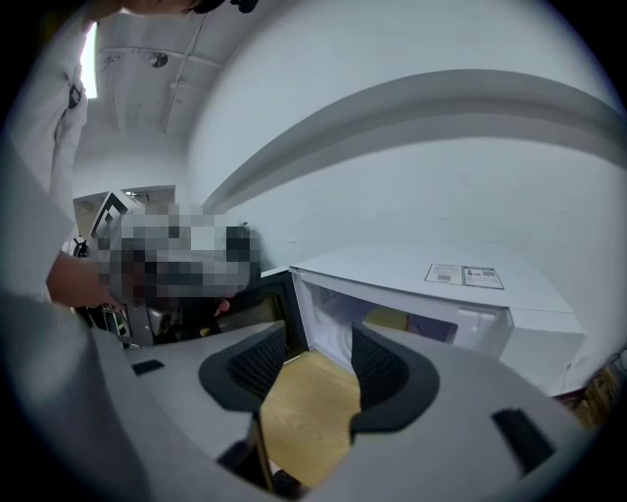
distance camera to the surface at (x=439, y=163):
37.8 cm.
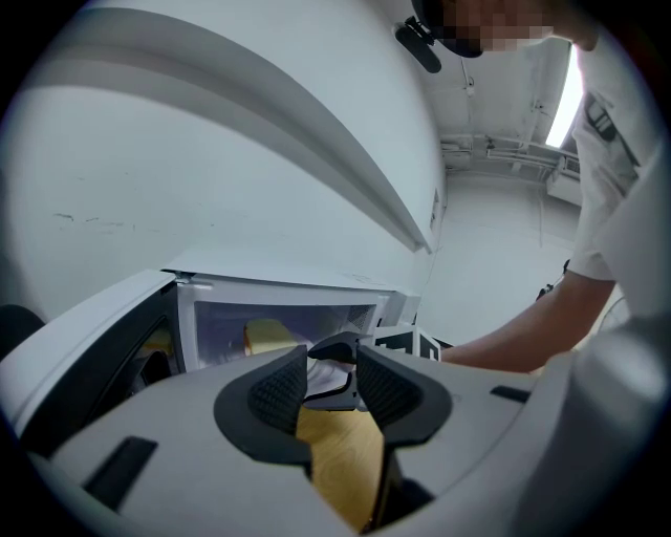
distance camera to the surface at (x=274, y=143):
46.0 cm.
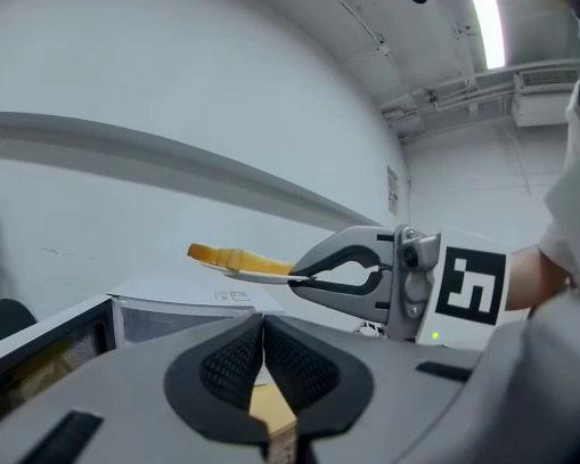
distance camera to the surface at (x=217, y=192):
79.7 cm.
